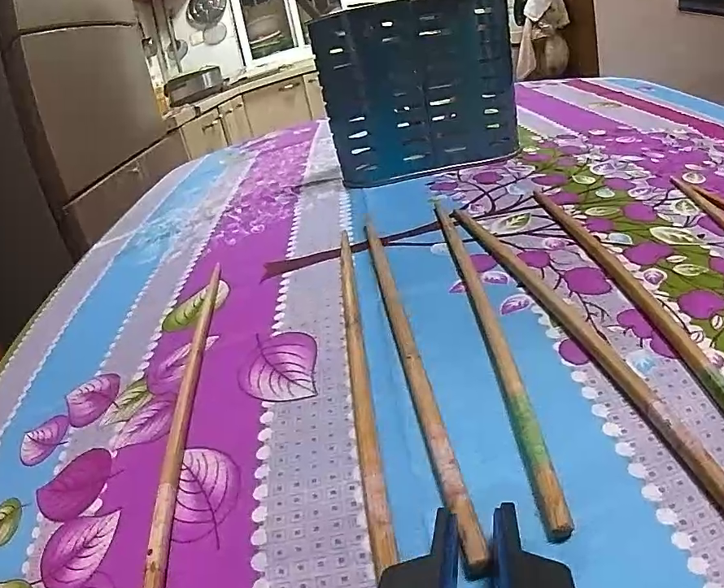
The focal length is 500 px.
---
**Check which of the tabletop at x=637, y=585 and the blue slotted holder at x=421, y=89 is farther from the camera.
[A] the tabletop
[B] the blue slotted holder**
B

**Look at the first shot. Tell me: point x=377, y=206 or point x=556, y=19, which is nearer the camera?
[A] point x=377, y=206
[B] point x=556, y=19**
A

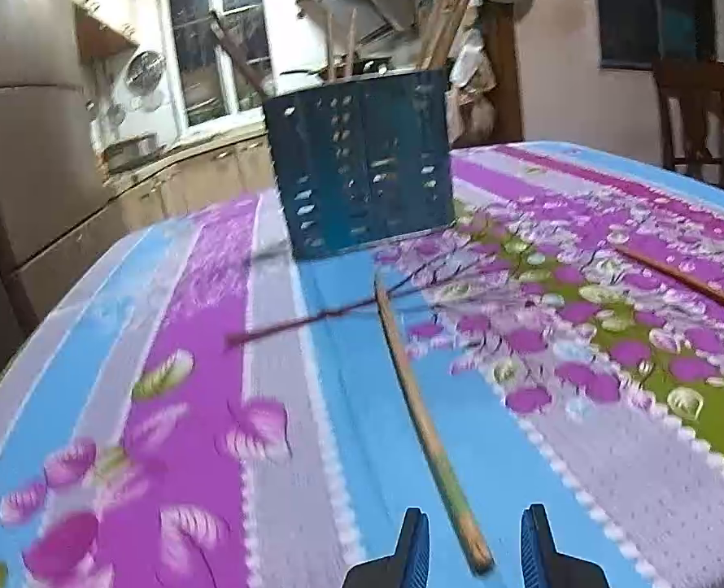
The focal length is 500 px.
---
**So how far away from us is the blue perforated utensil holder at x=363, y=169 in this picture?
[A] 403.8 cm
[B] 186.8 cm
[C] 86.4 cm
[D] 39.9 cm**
D

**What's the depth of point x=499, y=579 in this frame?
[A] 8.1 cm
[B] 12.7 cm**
B

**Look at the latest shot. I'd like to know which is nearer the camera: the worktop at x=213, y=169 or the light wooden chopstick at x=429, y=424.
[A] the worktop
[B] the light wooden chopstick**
B

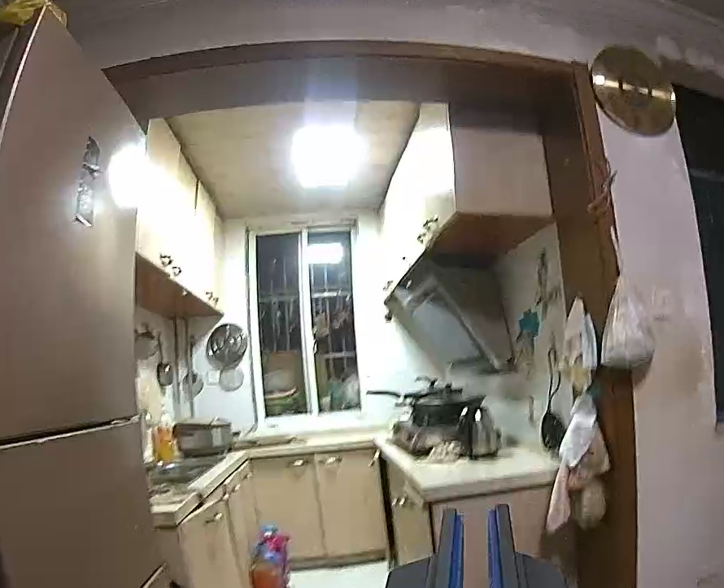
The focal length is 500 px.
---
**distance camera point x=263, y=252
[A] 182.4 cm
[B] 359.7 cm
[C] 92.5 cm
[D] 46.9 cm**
B

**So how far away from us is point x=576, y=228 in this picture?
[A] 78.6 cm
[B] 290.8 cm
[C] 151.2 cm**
C

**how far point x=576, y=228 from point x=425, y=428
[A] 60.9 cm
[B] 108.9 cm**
B

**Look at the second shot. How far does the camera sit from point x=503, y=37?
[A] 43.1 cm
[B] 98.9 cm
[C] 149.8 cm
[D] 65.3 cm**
C

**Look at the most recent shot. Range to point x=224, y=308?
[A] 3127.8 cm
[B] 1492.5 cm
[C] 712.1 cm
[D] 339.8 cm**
D

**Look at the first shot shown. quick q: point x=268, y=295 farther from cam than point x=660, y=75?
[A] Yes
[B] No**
B

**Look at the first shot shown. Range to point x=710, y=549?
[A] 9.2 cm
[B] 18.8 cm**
A

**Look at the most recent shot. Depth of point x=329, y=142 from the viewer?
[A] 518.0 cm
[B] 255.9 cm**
B

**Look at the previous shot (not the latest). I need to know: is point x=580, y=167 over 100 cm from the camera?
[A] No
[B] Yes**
A

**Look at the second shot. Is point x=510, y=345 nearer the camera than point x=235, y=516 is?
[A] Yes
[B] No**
B

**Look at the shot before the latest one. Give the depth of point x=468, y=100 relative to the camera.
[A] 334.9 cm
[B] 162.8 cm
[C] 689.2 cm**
B

